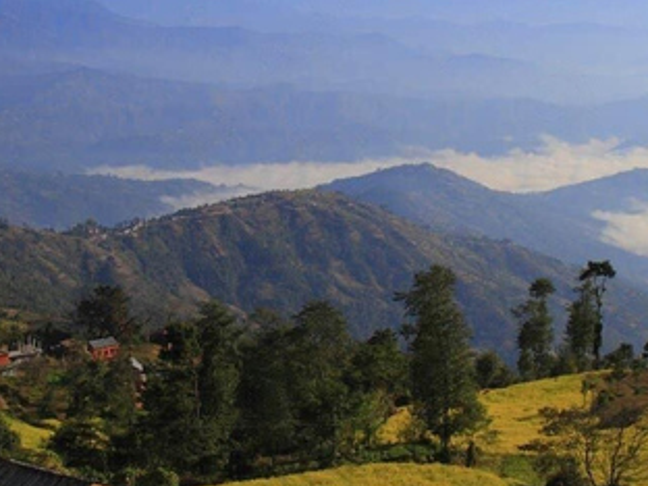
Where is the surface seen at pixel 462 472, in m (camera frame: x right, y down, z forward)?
(7.80, 12.87, 54.85)

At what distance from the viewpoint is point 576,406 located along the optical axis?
233 feet

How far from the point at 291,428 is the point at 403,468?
957cm

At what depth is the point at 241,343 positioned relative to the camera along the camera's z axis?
72134 millimetres

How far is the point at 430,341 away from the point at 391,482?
12888 mm

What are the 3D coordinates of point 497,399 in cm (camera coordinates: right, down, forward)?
(1406, 1268, 7866)

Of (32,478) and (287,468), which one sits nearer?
(32,478)

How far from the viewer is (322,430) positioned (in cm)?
6323

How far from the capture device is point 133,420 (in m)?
62.8

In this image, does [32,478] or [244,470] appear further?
[244,470]

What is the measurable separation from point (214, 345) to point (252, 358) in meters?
2.60

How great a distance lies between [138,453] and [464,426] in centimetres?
1978

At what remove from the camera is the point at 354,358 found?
77.2 m

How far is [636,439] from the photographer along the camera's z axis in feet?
168

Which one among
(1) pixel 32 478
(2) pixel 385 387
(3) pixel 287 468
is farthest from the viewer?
(2) pixel 385 387

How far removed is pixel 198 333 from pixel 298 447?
401 inches

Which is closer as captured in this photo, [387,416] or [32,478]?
[32,478]

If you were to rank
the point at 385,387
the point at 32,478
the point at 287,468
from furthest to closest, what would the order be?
the point at 385,387
the point at 287,468
the point at 32,478

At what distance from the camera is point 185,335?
6731 centimetres

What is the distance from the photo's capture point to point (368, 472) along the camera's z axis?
185ft

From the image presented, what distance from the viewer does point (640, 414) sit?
59.6 metres

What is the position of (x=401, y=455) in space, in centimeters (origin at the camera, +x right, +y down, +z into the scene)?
(512, 1376, 6353)

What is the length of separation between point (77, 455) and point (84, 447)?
1.95ft
